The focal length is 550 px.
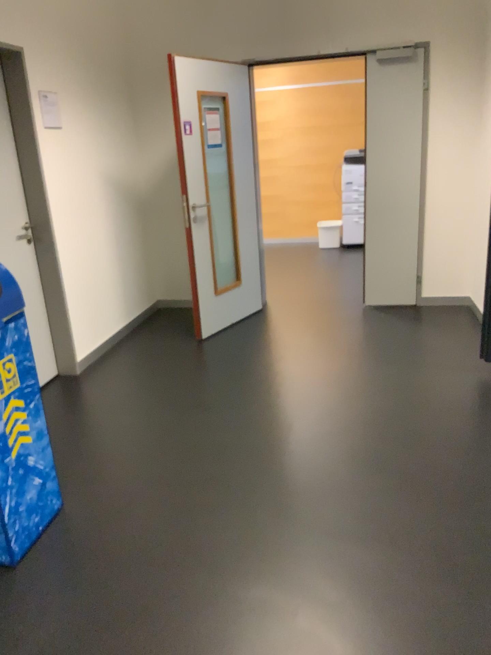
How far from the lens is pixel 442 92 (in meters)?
4.20

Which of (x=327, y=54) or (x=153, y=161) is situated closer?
(x=327, y=54)

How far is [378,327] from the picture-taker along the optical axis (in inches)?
165

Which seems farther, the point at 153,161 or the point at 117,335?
the point at 153,161

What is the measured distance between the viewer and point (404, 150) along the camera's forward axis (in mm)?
4379

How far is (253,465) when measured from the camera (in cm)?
251

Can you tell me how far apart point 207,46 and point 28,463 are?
145 inches

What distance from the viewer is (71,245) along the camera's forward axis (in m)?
3.64

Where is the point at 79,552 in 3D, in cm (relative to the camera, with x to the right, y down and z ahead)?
(-61, 86, 203)

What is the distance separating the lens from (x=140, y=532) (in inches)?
83.2

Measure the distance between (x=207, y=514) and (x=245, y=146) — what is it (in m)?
3.15

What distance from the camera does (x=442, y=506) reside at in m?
2.12

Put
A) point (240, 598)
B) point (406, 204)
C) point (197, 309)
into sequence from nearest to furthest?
point (240, 598)
point (197, 309)
point (406, 204)

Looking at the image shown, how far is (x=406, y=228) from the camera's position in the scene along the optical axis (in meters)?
4.55

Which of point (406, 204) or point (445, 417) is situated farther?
point (406, 204)

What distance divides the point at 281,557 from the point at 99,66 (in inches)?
145

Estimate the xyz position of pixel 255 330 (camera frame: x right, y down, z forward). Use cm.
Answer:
(9, 8, 436)

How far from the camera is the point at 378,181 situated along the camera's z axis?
447 centimetres

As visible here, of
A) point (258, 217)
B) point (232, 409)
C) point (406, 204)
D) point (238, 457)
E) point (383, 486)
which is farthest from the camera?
point (258, 217)

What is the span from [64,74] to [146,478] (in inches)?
104

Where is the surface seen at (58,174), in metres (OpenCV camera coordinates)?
(-1.18, -0.93, 3.48)

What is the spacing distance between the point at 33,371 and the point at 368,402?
1.76m

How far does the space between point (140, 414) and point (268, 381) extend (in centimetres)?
81
